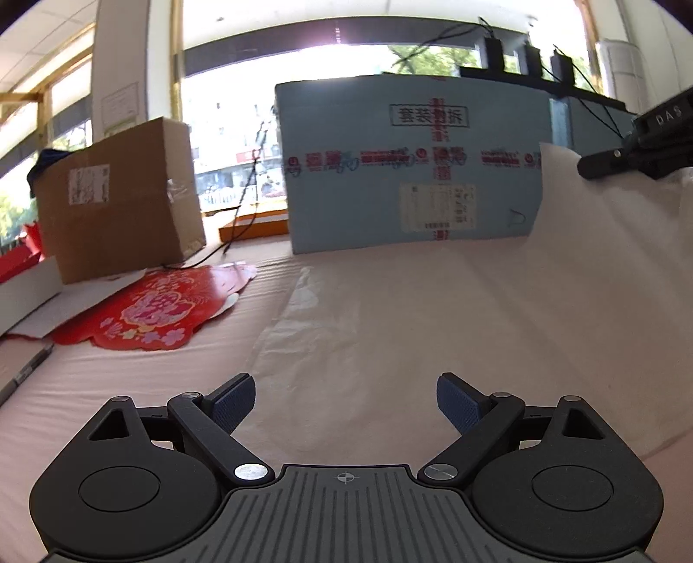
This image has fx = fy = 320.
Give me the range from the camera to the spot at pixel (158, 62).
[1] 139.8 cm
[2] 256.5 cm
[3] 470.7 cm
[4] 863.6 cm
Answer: 1
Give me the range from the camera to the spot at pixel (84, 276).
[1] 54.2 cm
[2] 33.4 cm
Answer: 1
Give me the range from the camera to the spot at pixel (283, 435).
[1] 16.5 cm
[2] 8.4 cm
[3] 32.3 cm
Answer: 1
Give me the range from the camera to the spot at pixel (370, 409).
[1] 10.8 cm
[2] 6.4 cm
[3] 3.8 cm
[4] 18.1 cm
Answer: 4
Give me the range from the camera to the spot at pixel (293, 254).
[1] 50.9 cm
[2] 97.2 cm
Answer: 1
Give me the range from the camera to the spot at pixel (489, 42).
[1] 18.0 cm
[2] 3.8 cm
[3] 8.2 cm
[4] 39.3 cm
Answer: 4
